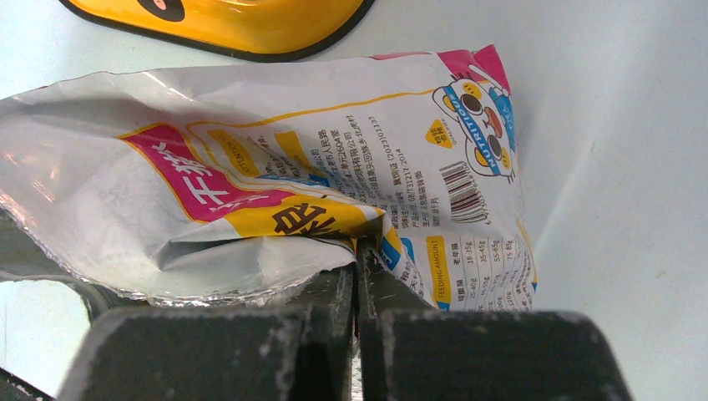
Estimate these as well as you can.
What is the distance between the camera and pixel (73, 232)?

11.2 cm

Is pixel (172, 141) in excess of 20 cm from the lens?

nope

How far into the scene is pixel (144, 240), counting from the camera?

11.1 cm

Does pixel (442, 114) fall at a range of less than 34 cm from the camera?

yep

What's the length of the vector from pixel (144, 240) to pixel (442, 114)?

14.4 cm

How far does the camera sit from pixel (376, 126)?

15.6 cm

